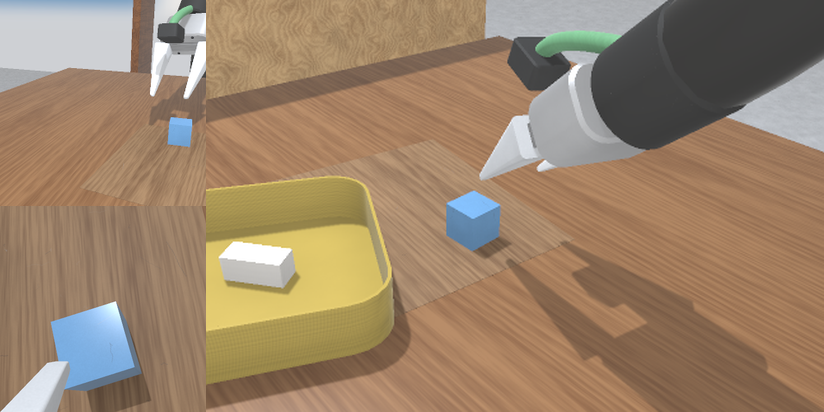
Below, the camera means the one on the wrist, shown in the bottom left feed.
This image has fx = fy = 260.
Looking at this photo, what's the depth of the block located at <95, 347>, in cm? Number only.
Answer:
12.7
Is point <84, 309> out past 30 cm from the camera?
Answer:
no
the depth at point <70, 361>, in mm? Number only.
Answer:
127
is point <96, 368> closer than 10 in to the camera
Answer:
yes
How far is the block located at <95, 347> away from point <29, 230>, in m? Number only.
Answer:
0.120
